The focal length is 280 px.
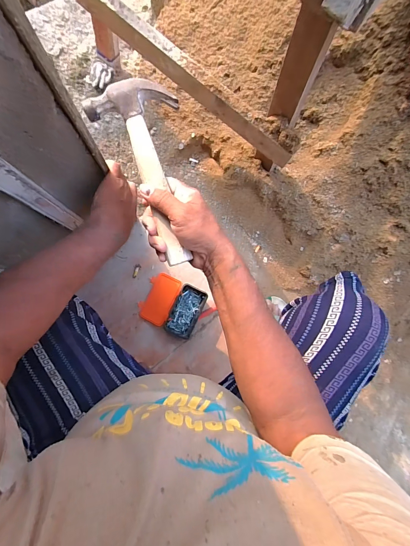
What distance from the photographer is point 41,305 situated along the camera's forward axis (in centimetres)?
33.6

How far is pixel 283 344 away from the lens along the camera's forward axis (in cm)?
35.9

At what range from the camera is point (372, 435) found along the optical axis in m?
0.908

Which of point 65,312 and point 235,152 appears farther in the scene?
point 235,152

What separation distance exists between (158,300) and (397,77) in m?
0.812

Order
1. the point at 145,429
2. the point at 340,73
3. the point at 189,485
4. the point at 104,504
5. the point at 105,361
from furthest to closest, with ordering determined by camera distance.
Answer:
the point at 340,73, the point at 105,361, the point at 145,429, the point at 189,485, the point at 104,504

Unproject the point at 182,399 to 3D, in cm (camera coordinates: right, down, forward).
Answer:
(-3.0, 16.8, 36.6)

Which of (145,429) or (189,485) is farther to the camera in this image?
(145,429)

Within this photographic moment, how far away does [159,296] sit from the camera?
808 mm

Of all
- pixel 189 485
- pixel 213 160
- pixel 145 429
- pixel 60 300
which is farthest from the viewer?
pixel 213 160

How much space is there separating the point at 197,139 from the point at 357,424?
104.8cm

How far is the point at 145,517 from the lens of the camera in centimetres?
19.6

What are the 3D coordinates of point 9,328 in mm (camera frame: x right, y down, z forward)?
(-217, 62, 306)

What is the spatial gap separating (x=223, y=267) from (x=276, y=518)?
25.2 cm

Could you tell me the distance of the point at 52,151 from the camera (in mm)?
359

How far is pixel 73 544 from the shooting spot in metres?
0.172

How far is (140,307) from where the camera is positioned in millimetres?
810

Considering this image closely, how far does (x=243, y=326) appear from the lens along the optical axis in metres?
0.363

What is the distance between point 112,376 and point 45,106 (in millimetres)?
414

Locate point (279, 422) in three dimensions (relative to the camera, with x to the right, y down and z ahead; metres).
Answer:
(0.091, 0.182, 0.334)

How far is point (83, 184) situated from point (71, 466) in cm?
41.0

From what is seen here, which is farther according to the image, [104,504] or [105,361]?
[105,361]

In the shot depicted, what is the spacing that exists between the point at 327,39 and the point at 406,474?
124.7 cm
